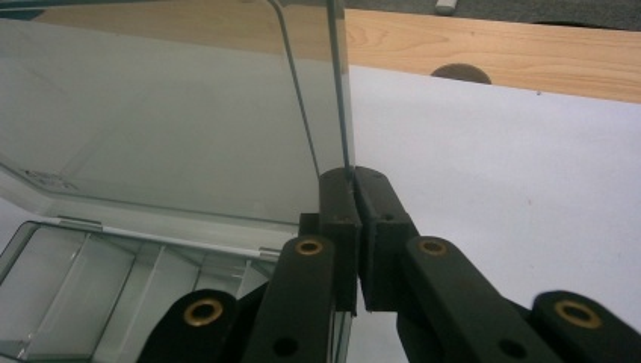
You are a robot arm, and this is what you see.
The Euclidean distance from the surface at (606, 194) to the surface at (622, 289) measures 5 cm.
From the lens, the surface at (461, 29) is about 30 cm away.
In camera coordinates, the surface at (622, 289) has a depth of 16 cm.
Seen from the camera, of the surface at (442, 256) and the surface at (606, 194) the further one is the surface at (606, 194).
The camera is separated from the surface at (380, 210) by 8 cm.
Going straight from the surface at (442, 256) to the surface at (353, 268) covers 2 cm.
